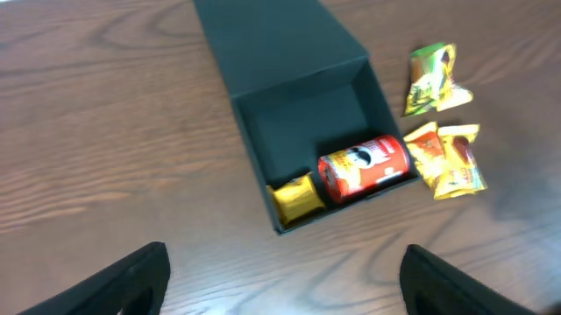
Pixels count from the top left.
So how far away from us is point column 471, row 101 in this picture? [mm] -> 481
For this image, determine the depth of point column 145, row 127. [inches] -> 16.6
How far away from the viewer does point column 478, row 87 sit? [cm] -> 48.7
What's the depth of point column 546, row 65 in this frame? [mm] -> 507
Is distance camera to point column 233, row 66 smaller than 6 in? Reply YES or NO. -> NO
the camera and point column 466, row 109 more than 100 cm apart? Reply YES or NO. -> NO
